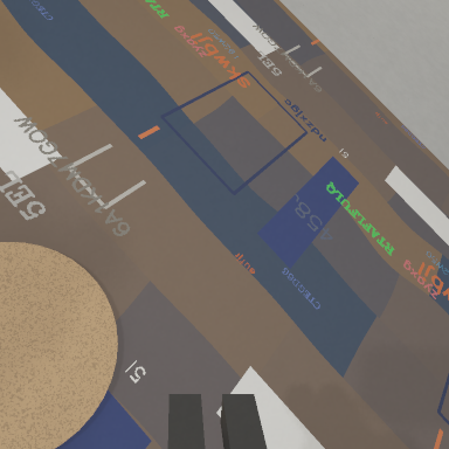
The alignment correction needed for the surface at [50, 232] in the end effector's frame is 7 cm left and 0 cm up.
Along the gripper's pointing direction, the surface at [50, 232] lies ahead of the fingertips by 11 cm.
